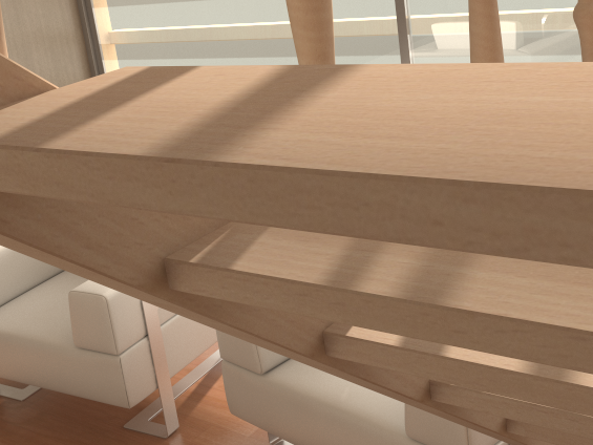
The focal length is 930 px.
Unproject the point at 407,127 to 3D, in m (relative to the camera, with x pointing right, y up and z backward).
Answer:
(0.05, 0.05, -0.45)

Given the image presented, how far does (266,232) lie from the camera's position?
83 centimetres

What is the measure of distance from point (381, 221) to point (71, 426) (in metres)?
3.03

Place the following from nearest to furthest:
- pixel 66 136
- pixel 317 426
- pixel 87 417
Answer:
pixel 66 136 → pixel 317 426 → pixel 87 417

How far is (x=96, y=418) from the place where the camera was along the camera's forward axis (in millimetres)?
3251

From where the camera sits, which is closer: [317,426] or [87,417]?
[317,426]

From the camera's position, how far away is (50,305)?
3.21m

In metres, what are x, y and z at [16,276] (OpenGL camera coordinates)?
(-1.02, -0.20, -3.36)

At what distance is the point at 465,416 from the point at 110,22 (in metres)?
4.58

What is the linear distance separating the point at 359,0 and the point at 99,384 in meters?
2.35

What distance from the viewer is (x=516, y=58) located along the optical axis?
405cm

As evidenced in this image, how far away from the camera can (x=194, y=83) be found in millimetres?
631

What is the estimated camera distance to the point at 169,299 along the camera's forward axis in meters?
0.82

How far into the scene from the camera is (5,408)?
3.39m

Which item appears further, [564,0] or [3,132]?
[564,0]

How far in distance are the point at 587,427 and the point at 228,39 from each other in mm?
4107

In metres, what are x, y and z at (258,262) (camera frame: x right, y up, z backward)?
(-0.03, -0.03, -0.77)

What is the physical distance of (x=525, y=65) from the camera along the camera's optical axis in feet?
1.77

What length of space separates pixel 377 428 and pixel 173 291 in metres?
1.60

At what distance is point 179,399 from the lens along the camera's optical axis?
3.31 m

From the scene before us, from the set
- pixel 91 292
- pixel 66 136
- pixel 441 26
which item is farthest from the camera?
pixel 441 26

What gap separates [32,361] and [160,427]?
0.48 m

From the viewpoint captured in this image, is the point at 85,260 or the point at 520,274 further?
the point at 85,260
